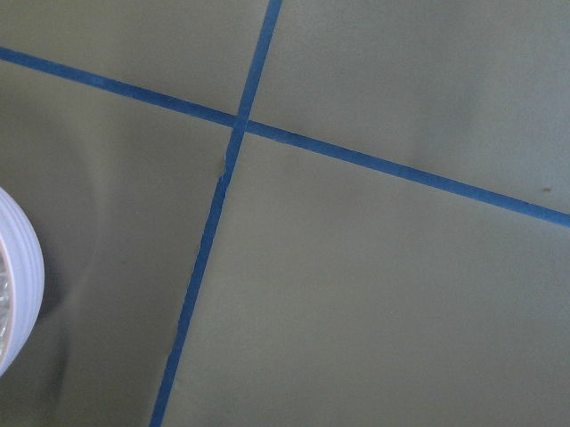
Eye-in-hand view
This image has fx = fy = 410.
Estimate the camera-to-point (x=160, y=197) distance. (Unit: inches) 13.5 inches
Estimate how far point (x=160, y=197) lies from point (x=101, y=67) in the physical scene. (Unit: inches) 4.5 inches
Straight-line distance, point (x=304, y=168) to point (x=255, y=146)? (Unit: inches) 1.7 inches
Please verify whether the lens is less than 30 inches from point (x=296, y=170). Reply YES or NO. YES
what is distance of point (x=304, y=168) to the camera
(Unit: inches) 13.4 inches
